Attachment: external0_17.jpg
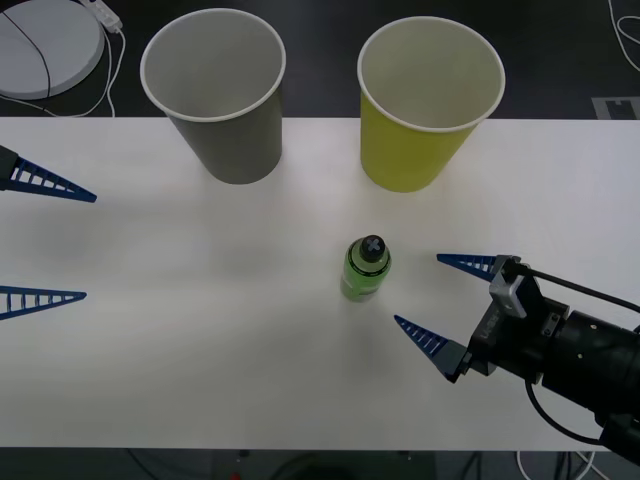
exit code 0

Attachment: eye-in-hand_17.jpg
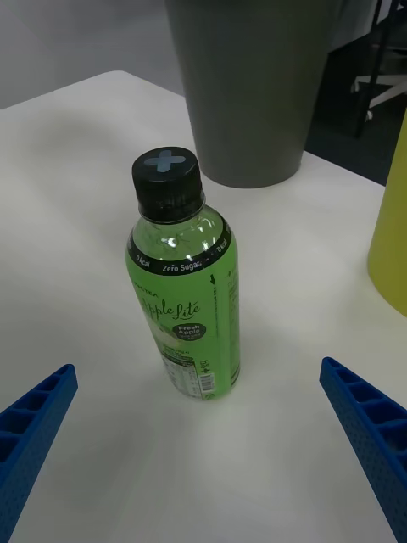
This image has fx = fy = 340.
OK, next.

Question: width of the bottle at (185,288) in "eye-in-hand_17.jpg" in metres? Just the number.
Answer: 0.059

